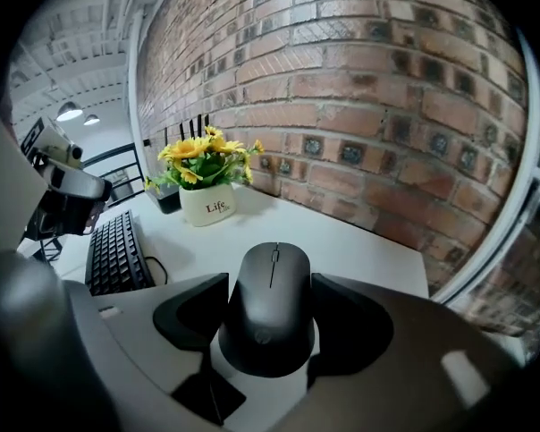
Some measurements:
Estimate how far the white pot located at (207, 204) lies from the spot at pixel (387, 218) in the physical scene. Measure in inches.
Approximately 14.2 in.
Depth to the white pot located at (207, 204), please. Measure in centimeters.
Approximately 24.8 cm.
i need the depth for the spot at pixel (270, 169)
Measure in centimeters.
Approximately 34.5 cm.
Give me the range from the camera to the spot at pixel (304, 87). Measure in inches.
Approximately 7.7 in.
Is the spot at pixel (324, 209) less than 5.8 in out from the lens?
No.
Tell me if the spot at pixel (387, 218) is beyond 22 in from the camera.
No.
